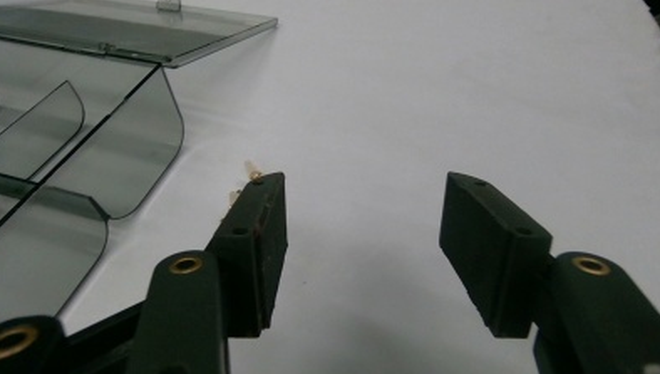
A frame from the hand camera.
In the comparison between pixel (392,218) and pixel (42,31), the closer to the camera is pixel (392,218).
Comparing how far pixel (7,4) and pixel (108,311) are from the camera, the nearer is pixel (108,311).
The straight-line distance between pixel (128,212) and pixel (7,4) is 25.2 centimetres.
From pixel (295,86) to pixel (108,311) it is 14.8 centimetres.
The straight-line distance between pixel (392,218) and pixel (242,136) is 9.0 centimetres.
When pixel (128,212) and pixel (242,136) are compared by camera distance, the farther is pixel (242,136).
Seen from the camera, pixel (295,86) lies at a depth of 21.7 centimetres.
